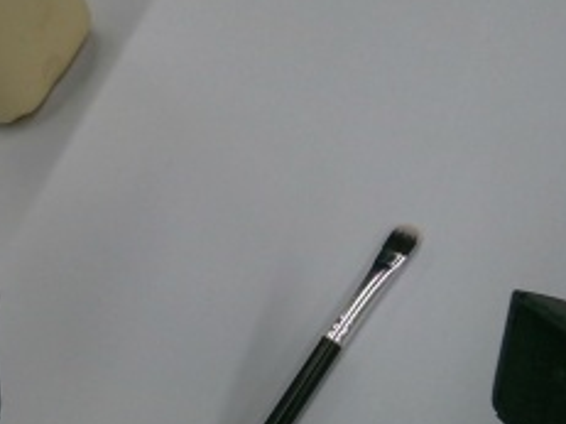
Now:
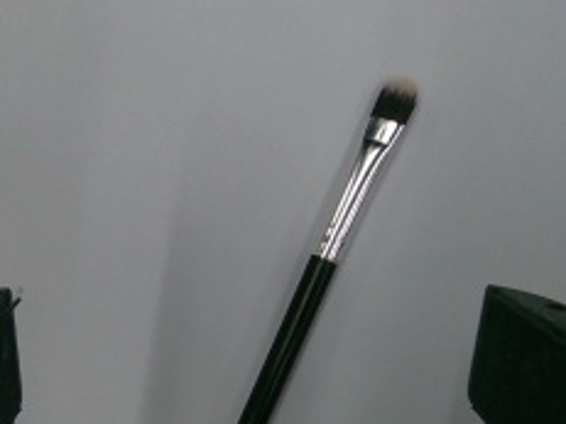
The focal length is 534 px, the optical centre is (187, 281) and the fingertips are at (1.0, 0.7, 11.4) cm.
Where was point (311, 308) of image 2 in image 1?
[315, 377]
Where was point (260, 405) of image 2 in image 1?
out of view
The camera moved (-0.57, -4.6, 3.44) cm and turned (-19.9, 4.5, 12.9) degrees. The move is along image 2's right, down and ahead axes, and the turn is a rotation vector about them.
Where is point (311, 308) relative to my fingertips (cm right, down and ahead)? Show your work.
Match in image 1: (315, 377)
Lens distortion: small
With the camera's turn undone = (315, 377) rotated by (19.9, -4.5, -12.9) degrees = (269, 165)
Disparity in y = 165 - 308 = -143 px
Pixels from centre = 165 - 281 = -116 px
Depth = (focal length * move down - pixels from centre * move ahead) / disparity = (534 * (-4.6) - (-116) * 3.44) / (-143) = (-2456.4 - (-399.04)) / (-143) = -2057.36 / (-143) = 14.4 cm
Right of the camera = (x - centre x) * depth / focal length = (311 - 187) * 14.4 / 534 = 3.3 cm
Down from the camera = (y - centre y) * depth / focal length = (308 - 281) * 14.4 / 534 = 0.7 cm
Offset = (right, down, depth) - fingertips = (3.3, 0.7, 14.4) - (1.0, 0.7, 11.4) = (2.3, 0.0, 3.0) cm
Between the fingers? no
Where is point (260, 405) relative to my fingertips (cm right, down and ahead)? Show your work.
Match in image 1: out of view, so can't triangulate
Estimated depth: about 14.7 cm
Right of the camera = (x - centre x) * depth / focal length = (260 - 187) * 14.7 / 534 = 2.0 cm
Down from the camera = (y - centre y) * depth / focal length = (405 - 281) * 14.7 / 534 = 3.4 cm
Offset = (right, down, depth) - fingertips = (2.0, 3.4, 14.7) - (1.0, 0.7, 11.4) = (1.0, 2.7, 3.3) cm
Between the fingers? no
